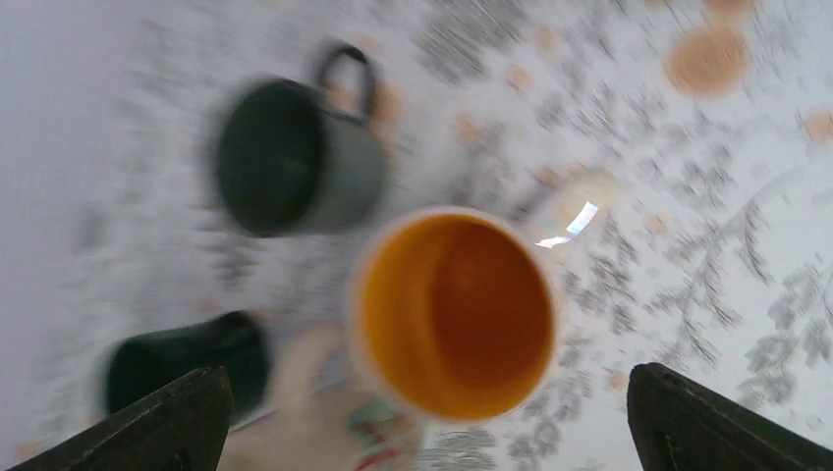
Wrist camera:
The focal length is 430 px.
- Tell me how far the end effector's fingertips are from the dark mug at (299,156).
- approx. 9.8 inches
